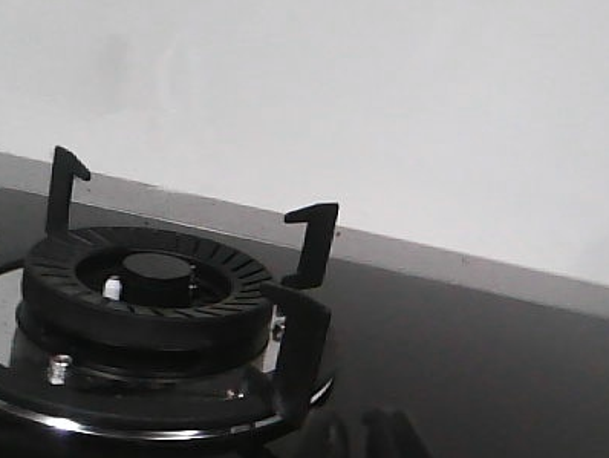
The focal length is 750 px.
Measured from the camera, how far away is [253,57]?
1.938ft

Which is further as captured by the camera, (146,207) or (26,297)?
(146,207)

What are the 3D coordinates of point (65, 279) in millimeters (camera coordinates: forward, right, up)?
(325, -100, -21)

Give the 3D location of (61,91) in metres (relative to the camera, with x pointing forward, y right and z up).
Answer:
(0.616, -0.190, 0.108)

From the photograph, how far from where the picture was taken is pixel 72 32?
0.602 metres

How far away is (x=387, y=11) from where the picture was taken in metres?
0.569

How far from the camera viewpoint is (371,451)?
9.7cm

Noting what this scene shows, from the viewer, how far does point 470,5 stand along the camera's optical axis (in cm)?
56.1

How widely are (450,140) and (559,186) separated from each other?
0.096 metres

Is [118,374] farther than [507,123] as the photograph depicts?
No

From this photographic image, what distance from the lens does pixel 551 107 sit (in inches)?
22.73

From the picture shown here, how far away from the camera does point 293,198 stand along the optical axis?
0.618 metres

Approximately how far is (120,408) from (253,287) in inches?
3.59

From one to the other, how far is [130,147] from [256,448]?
0.383 meters

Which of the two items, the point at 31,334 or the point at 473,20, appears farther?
the point at 473,20

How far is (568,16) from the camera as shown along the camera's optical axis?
55.6 centimetres

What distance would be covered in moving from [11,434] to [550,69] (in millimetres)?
457

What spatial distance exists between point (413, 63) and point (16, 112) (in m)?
0.318

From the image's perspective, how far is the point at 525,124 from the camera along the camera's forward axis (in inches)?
22.94

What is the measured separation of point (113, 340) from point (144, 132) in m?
0.343

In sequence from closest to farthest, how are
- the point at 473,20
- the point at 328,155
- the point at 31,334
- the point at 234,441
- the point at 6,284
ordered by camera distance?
1. the point at 234,441
2. the point at 31,334
3. the point at 6,284
4. the point at 473,20
5. the point at 328,155

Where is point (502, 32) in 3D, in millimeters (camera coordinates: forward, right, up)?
(565, 149, 148)

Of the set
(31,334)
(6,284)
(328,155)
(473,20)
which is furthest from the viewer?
(328,155)
